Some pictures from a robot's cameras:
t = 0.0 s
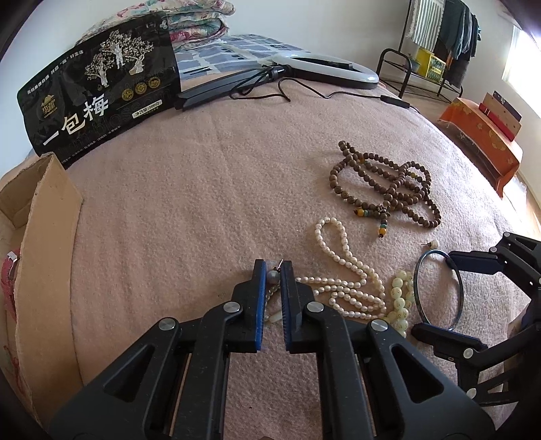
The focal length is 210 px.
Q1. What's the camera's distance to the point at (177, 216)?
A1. 5.7 inches

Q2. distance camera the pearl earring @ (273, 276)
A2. 4.7 inches

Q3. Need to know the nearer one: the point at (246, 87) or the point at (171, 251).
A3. the point at (171, 251)

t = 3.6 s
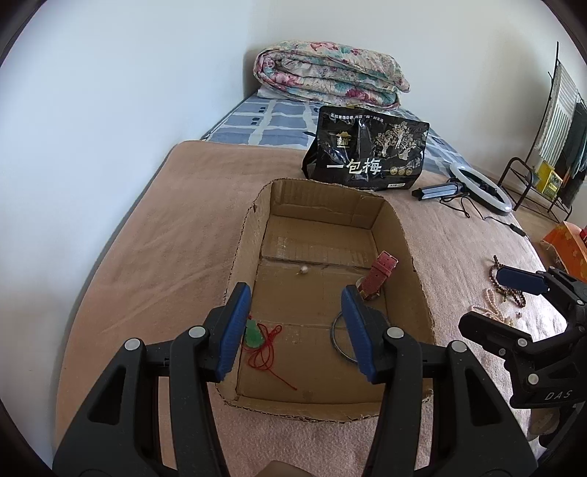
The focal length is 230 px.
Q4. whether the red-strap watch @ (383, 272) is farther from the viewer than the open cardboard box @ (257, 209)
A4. no

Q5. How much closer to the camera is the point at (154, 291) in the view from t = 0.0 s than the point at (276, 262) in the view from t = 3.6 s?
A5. 6.1 inches

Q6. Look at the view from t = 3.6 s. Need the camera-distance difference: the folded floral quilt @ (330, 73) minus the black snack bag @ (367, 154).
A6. 18.8 inches

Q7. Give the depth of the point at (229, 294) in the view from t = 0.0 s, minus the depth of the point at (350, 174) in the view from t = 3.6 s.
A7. -10.2 inches

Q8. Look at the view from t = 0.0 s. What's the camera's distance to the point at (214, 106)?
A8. 9.8 inches

